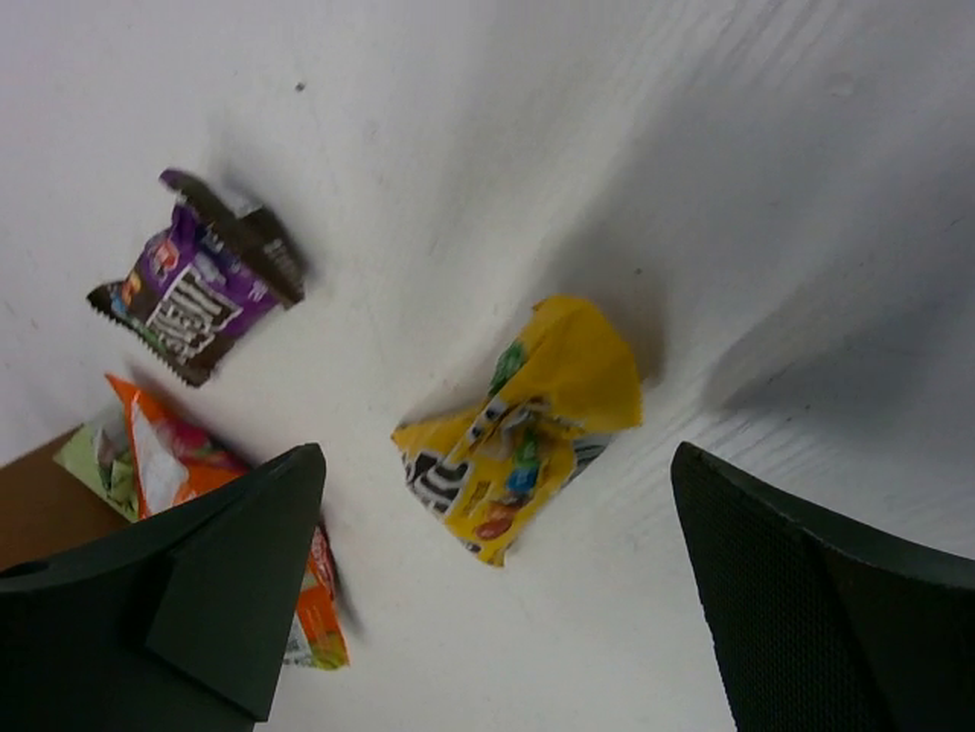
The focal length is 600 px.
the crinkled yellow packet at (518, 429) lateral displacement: Right 6 millimetres
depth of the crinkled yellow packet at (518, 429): 150 millimetres
